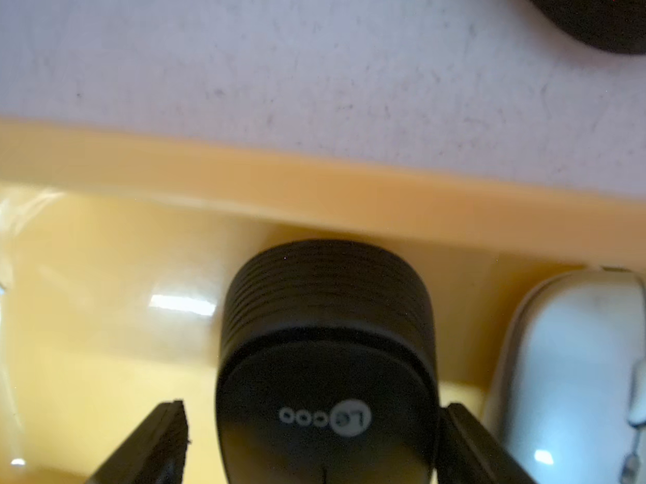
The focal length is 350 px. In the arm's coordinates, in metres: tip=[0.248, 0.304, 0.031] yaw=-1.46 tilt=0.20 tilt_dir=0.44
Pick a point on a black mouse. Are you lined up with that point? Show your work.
Black mouse: pixel (326, 373)
Spot straight below the gripper: (320, 424)
Gap right in the image ≈ 0.001 m
Gap up in the image ≈ 0.022 m
Image right, in the arm's axes = (cos(yaw), sin(yaw)) = (cos(-1.46), sin(-1.46)) = (0.111, -0.994)
Image up, in the arm's axes = (-sin(yaw), cos(yaw)) = (0.994, 0.111)
Move = gap right · image right + gap up · image up = 0.001 · (0.111, -0.994) + 0.022 · (0.994, 0.111) = (0.022, 0.001) m
Target = tip + move = (0.248, 0.304) + (0.022, 0.001) = (0.270, 0.305) m
Distance to move = √(0.022² + 0.001²) = 0.022 m
Lined up (within 0.02 m)? 0.022 ≥ 0.02, so no
